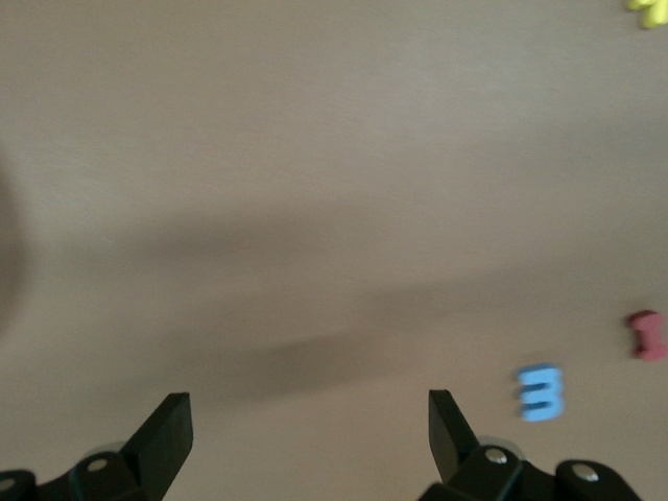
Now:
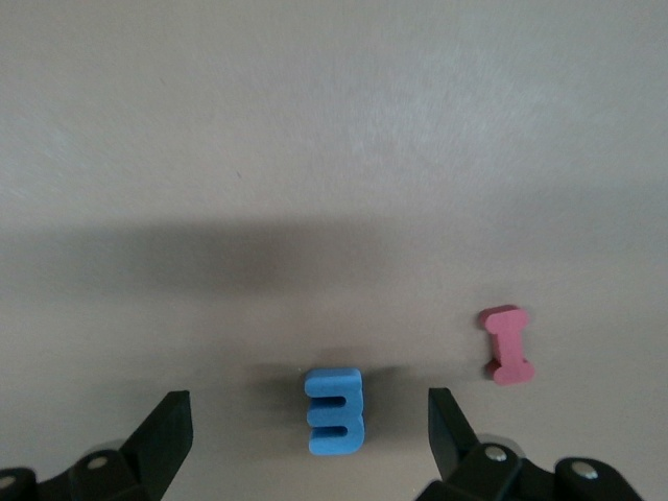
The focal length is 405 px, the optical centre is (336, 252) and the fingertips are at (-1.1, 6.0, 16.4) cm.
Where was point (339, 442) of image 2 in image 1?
[546, 411]
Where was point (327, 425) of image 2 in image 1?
[538, 402]
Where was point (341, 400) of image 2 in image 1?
[543, 385]
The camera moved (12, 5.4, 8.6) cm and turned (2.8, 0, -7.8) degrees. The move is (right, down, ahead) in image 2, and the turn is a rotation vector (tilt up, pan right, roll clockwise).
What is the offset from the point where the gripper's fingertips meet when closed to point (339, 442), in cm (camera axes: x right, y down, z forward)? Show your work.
Match in image 1: (546, 411)
Lens distortion: small
Corrected for the turn = (546, 411) rotated by (-2.8, 0, 7.8) degrees = (525, 462)
Shift in x = 525 − 339 = 186 px
Pixels from centre = 525 − 336 = 189 px
Depth = (focal length × move right − pixels from centre × move ahead) ÷ shift = (405 × 12 − 189 × 8.6) ÷ 186 = (4860 − 1625.4) ÷ 186 = 3234.6 ÷ 186 = 17.4 cm
Right of the camera = (x − centre x) × depth ÷ focal length = (339 − 336) × 17.4 ÷ 405 = 0.1 cm
Down from the camera = (y − centre y) × depth ÷ focal length = (442 − 252) × 17.4 ÷ 405 = 8.2 cm
From the fingertips = (right, down, depth) − fingertips = (0.1, 8.2, 17.4) − (-1.1, 6.0, 16.4) = (1.2, 2.2, 1.0) cm
Between the fingers? no
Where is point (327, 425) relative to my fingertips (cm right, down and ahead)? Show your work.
Match in image 1: (538, 402)
Lens distortion: small
Corrected for the turn = (538, 402) rotated by (-2.8, 0, 7.8) degrees = (518, 452)
Shift in x = 518 − 327 = 191 px
Pixels from centre = 518 − 336 = 182 px
Depth = (focal length × move right − pixels from centre × move ahead) ÷ shift = (405 × 12 − 182 × 8.6) ÷ 191 = (4860 − 1565.2) ÷ 191 = 3294.8 ÷ 191 = 17.3 cm
Right of the camera = (x − centre x) × depth ÷ focal length = (327 − 336) × 17.3 ÷ 405 = -0.4 cm
Down from the camera = (y − centre y) × depth ÷ focal length = (425 − 252) × 17.3 ÷ 405 = 7.4 cm
From the fingertips = (right, down, depth) − fingertips = (-0.4, 7.4, 17.3) − (-1.1, 6.0, 16.4) = (0.7, 1.4, 0.9) cm
Between the fingers? maybe
